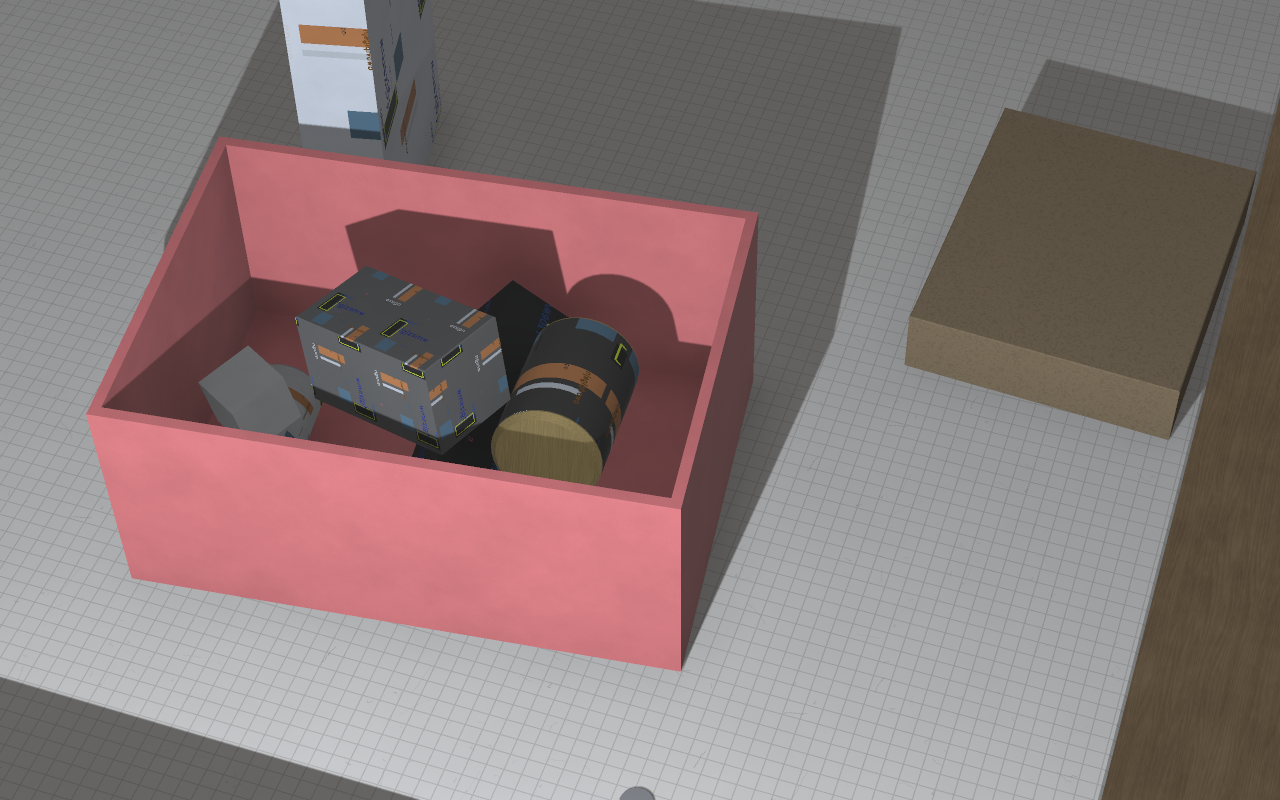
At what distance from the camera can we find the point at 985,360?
68.89 inches

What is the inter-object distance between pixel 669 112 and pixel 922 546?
0.47 metres

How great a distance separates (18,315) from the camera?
6.010 feet

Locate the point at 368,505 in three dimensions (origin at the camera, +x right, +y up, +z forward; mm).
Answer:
(-171, -66, 1549)

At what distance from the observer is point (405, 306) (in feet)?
5.16

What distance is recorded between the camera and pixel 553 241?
1704mm

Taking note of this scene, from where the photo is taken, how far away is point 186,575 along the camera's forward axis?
165.2 centimetres

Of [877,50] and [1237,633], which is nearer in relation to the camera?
[877,50]

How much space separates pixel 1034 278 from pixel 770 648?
35.2cm

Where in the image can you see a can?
(567, 403)

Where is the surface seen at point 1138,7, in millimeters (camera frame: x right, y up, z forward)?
(414, 326, 2047)

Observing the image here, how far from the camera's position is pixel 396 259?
5.750ft

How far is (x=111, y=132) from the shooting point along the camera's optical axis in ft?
6.44

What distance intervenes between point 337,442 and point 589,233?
0.774 feet

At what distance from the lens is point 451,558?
1.57 metres

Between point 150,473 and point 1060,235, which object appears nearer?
point 150,473

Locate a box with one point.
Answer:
(404, 359)

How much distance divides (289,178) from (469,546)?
322 millimetres

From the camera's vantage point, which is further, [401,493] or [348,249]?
[348,249]
